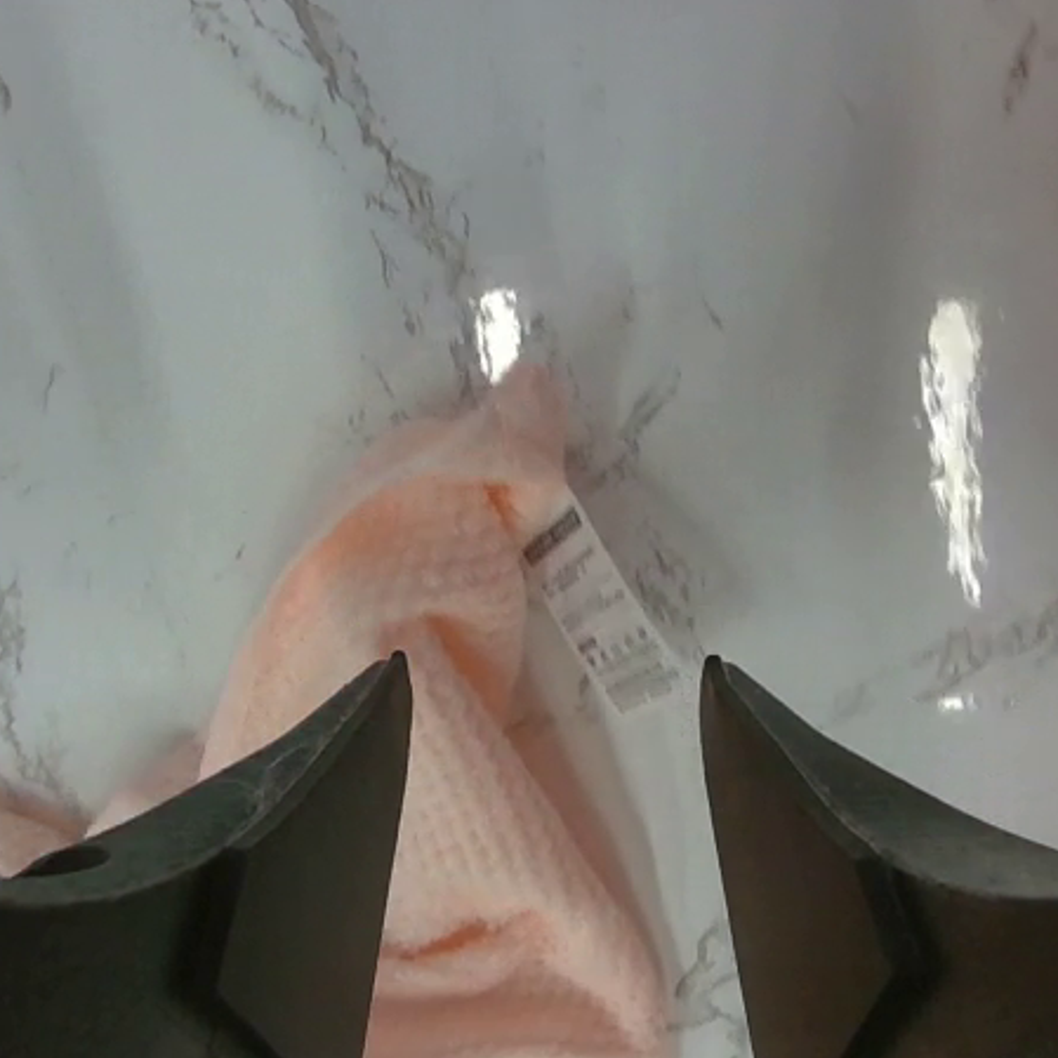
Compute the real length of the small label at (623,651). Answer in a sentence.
End to end, the small label at (623,651) spans about 4.3 cm.
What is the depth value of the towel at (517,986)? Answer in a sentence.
The towel at (517,986) sits 24.2 cm from the camera.
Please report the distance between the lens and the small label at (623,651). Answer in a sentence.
The z-distance from the camera to the small label at (623,651) is 19.1 cm.
